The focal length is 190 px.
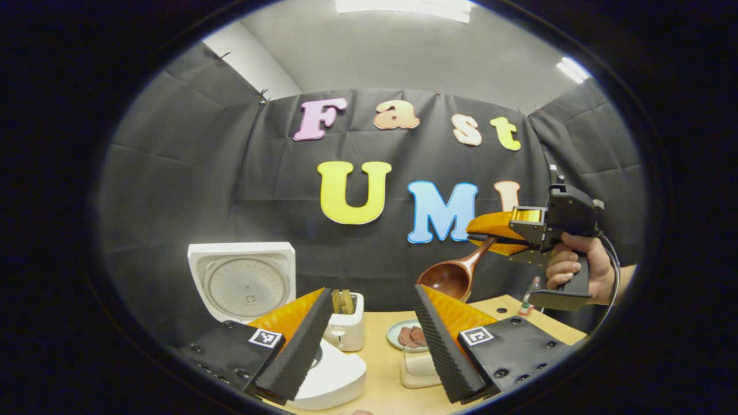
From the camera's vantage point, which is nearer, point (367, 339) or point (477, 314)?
point (477, 314)

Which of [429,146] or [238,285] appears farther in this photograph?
[429,146]

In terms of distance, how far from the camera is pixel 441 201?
821mm

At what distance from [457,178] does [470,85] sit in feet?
7.33

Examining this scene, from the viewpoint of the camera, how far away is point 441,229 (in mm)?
812

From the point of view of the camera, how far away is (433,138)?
86.7 centimetres

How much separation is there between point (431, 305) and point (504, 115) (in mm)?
1401

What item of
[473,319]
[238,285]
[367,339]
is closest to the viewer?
[473,319]

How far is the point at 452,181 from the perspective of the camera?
0.83 m

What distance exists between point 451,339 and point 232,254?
395 mm

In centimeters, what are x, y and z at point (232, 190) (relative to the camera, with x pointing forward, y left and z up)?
(82.2, 77.7, 12.4)

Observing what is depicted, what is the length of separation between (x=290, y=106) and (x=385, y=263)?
123.1 centimetres

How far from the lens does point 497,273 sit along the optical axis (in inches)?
29.27

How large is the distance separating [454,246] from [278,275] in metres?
0.76

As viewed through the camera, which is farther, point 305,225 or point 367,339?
point 305,225

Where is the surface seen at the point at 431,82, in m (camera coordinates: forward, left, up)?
(1.877, -0.867, 2.020)

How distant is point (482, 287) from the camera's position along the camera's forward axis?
752 millimetres

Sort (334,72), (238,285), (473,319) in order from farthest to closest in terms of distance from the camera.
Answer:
(334,72) > (238,285) > (473,319)

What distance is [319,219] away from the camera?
0.85 m

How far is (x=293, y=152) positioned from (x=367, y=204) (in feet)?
1.74

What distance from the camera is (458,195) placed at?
2.673ft

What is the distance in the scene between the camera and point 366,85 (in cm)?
211.9

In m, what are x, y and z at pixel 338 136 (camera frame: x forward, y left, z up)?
(0.921, 0.172, 0.456)
